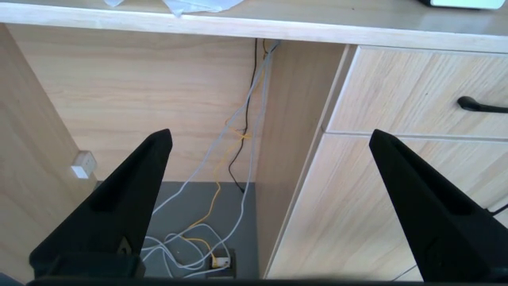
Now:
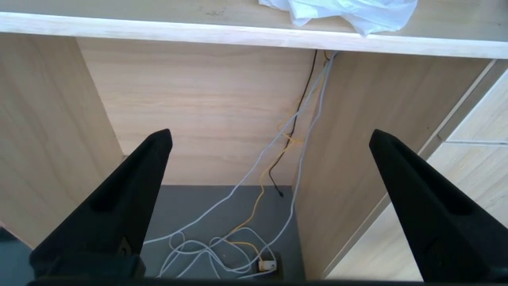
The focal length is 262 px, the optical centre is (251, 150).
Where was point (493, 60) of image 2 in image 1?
[347, 45]
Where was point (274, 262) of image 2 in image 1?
[227, 259]
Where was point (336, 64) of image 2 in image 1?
[275, 57]
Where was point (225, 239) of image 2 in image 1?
[181, 235]
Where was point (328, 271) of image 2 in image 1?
[269, 267]
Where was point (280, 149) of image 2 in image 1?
[236, 145]
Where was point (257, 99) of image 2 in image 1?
[205, 94]
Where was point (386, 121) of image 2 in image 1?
[298, 114]
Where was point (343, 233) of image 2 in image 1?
[275, 230]
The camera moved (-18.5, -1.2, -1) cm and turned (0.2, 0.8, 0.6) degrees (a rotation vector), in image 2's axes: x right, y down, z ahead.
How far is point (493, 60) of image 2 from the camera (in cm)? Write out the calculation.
Same point in image 1: (347, 45)
Lens distortion: too large to triangulate
Estimated depth ≈ 30.6 cm
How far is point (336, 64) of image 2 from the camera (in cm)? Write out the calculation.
Same point in image 1: (275, 57)
Lens distortion: small
Without the rotation = (275, 57) rotated by (-0.2, -0.8, -0.6) degrees = (270, 58)
Shift in x = 270 - 336 = -66 px
Pixels from centre = 270 - 251 = 19 px
Depth = (focal length * move right - pixels from centre * move ahead) / shift = (262 * (-18.5) - 19 * (-1)) / (-66) = (-4847 - (-19)) / (-66) = -4828 / (-66) = 73.2 cm
